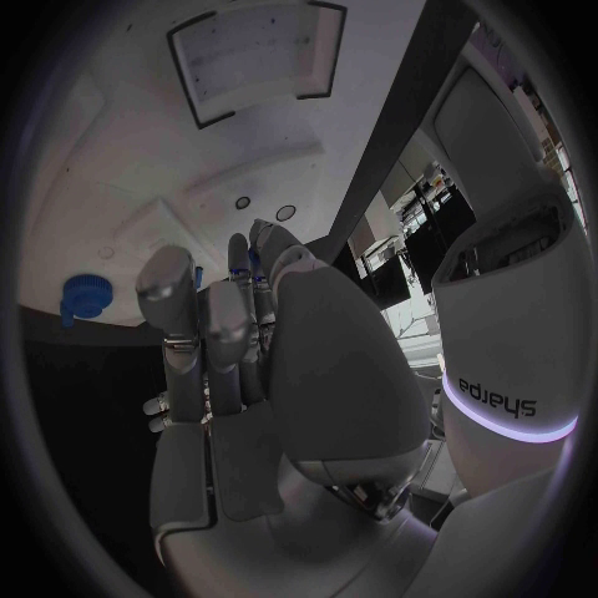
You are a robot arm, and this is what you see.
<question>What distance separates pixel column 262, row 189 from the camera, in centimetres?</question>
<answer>The depth is 12.4 centimetres.</answer>
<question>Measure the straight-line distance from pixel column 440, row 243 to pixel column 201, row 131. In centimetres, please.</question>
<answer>Close to 127.0 centimetres.</answer>
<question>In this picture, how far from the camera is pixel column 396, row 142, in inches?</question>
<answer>Maybe 5.3 inches.</answer>
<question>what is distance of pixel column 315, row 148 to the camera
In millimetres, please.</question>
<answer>Somewhere near 112 millimetres.</answer>
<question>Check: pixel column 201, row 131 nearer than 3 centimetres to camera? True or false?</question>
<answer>false</answer>
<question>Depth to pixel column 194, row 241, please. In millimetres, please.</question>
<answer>Depth: 141 millimetres.</answer>
